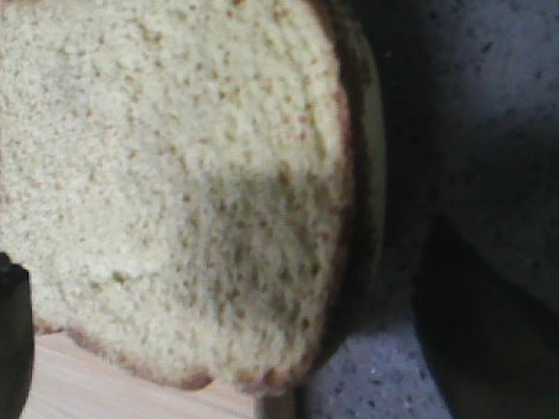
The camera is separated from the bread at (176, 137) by 15.5 cm.
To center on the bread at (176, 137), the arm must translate left.
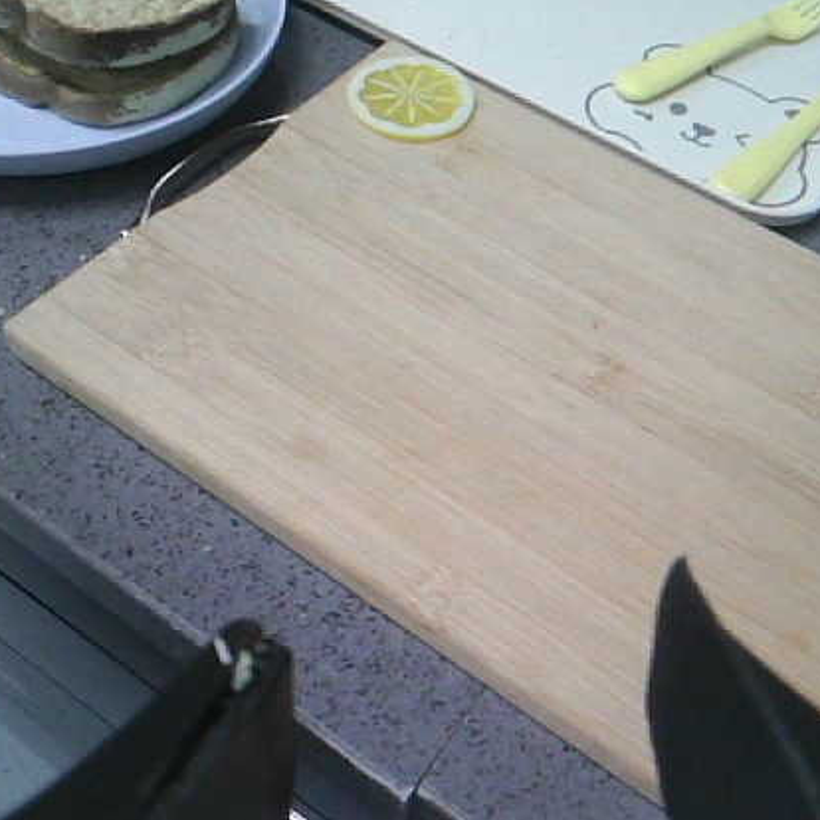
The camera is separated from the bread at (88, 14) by 40.6 cm.
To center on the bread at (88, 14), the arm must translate left.
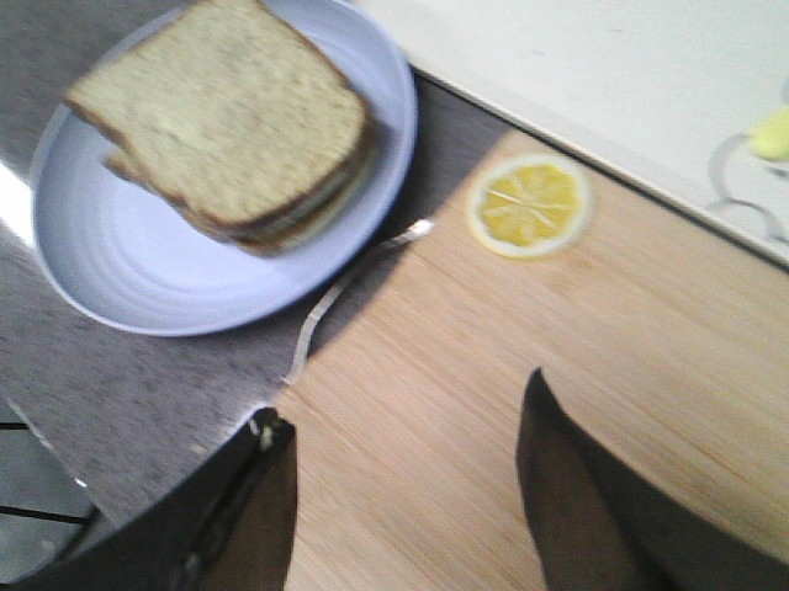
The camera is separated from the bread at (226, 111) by 31.1 cm.
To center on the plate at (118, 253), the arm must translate left.
